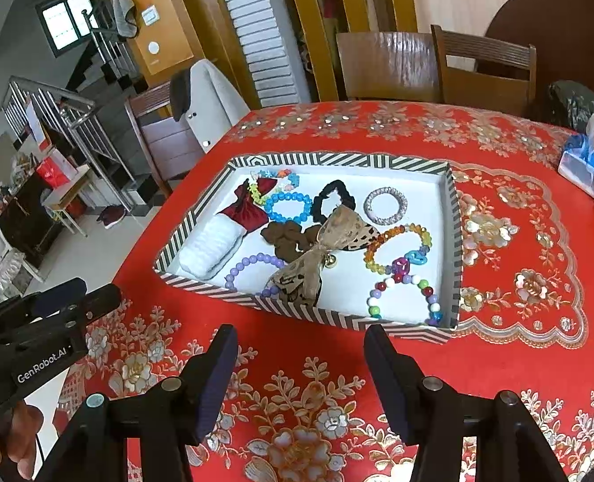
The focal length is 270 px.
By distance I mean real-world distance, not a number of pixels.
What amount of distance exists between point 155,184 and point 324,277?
7.390ft

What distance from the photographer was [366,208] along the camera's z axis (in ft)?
1.056

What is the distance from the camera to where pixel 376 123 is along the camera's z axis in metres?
0.478

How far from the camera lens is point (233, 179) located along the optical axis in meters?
0.426

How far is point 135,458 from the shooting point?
17.7 centimetres

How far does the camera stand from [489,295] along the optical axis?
0.714 ft

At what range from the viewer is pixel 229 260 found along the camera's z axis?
0.315m

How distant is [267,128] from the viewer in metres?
0.560

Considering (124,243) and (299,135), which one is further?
(124,243)

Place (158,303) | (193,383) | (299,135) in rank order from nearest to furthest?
(193,383), (158,303), (299,135)

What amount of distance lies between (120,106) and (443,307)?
3366 millimetres

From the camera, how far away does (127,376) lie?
24.5 cm

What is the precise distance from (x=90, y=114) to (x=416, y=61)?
198.5 centimetres

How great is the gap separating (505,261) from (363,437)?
231 millimetres

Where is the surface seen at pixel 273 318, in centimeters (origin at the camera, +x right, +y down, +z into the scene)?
(-2.3, 7.6, 26.0)

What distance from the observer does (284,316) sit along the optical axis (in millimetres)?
259

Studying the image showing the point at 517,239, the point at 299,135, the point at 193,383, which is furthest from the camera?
the point at 299,135

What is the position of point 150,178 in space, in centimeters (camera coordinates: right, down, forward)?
(-122.9, -54.5, 203.7)

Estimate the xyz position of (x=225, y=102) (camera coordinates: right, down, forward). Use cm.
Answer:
(-23.8, -47.3, 81.8)

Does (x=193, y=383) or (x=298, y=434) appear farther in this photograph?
(x=298, y=434)

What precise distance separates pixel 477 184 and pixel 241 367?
37.4 centimetres

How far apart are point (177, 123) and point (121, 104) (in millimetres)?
2405
